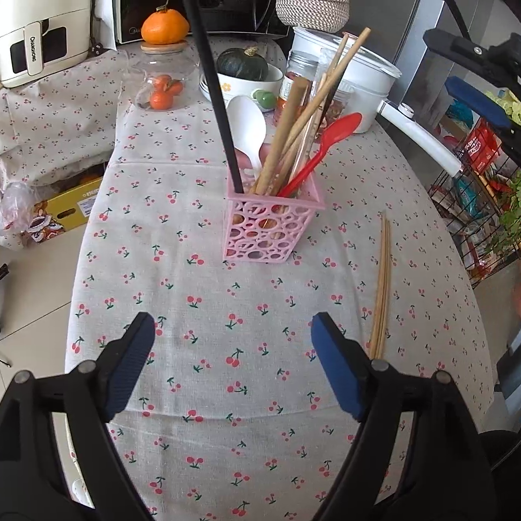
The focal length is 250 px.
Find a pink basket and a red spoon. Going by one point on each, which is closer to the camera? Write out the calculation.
Pink basket: at (268, 229), depth ~ 21.0 cm
Red spoon: at (342, 129), depth ~ 16.7 cm
Comparison: 16.7 < 21.0
Answer: red spoon
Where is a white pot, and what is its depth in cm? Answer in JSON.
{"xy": [370, 75], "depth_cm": 28.9}
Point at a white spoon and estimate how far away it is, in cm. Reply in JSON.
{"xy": [246, 118], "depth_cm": 18.5}
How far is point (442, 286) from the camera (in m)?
0.272
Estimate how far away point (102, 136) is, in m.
0.492
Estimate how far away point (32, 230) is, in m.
0.499
